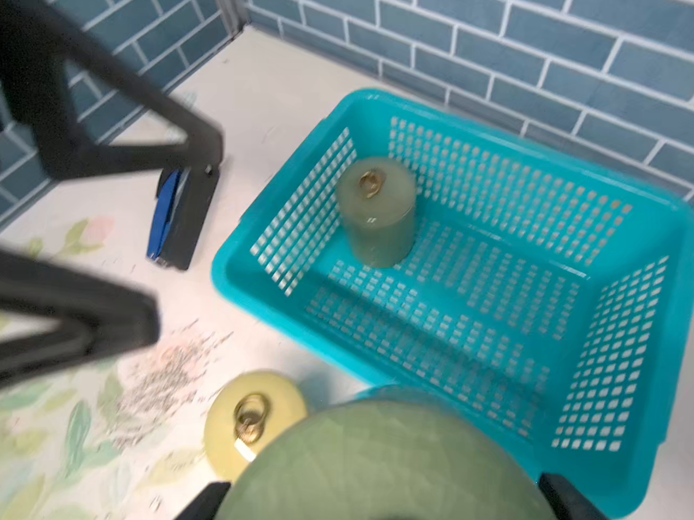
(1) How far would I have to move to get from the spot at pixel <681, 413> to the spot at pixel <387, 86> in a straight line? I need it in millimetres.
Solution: ~551 mm
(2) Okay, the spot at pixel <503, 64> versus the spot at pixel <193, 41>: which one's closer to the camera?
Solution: It's the spot at pixel <503, 64>.
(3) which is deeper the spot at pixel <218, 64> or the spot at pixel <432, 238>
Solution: The spot at pixel <218, 64>, by depth.
